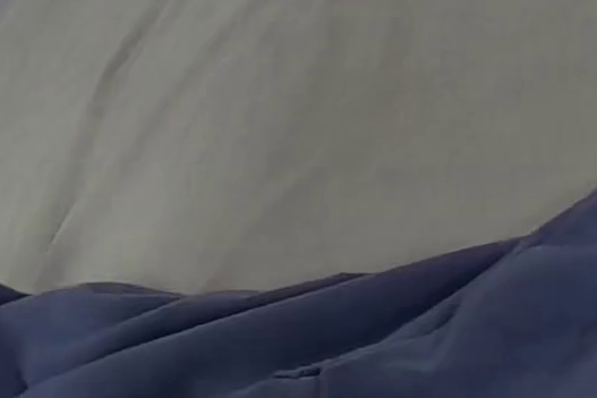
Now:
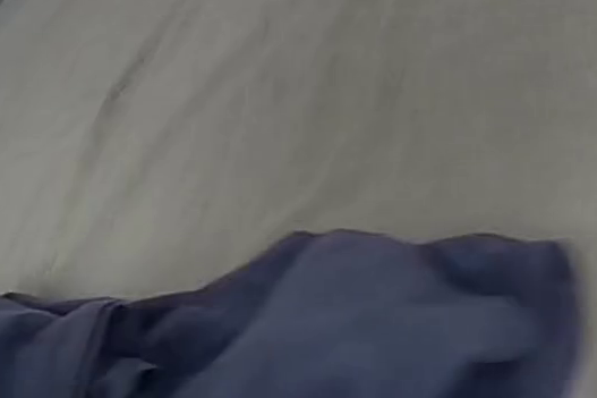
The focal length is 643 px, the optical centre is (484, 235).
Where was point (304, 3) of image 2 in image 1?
out of view
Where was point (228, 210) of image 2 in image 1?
[228, 182]
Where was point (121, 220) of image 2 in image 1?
[120, 197]
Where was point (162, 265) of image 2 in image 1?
[161, 243]
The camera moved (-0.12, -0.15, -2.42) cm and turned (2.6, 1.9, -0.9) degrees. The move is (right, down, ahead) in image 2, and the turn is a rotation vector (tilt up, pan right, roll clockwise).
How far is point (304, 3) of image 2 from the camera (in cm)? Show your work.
Same point in image 1: out of view, so can't triangulate
Depth ~ 42.1 cm
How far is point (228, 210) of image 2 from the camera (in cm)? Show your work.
Same point in image 1: (228, 182)
Lens distortion: too large to triangulate
Depth ~ 33.1 cm
